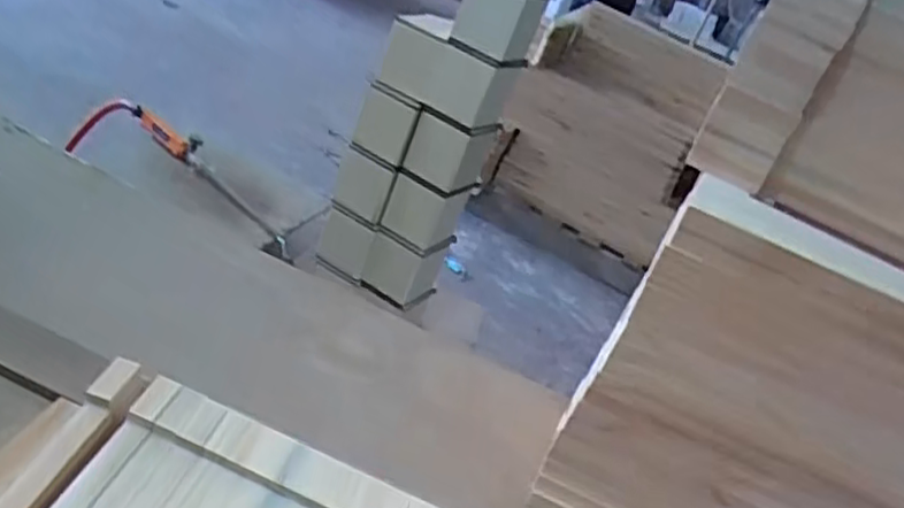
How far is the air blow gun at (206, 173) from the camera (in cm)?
119.0
